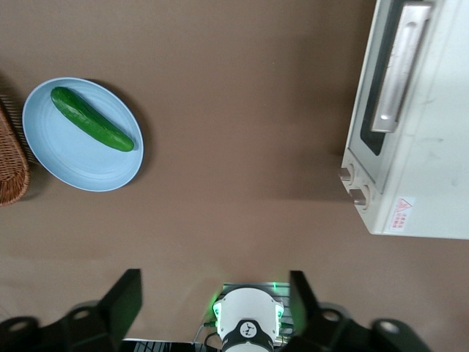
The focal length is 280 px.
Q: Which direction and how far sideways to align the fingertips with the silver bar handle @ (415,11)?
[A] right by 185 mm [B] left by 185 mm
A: A
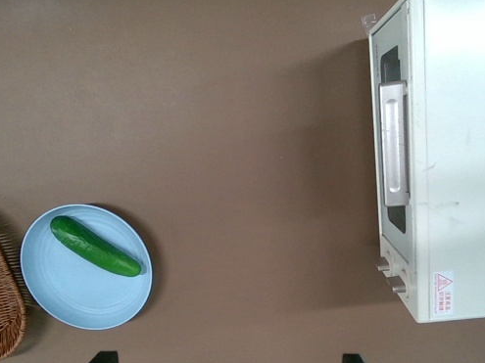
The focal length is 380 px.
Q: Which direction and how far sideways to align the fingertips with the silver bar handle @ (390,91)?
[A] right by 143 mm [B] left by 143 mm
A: A
